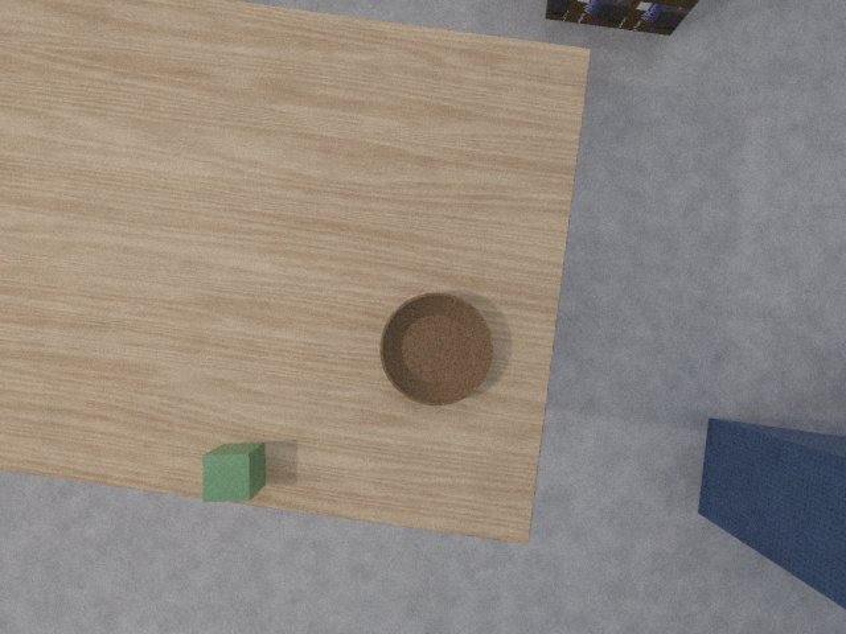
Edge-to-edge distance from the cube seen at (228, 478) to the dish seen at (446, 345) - 19 centimetres
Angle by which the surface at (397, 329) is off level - 48°
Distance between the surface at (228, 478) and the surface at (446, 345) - 32 centimetres
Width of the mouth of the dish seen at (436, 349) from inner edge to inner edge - 14 centimetres
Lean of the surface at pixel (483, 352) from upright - 40°
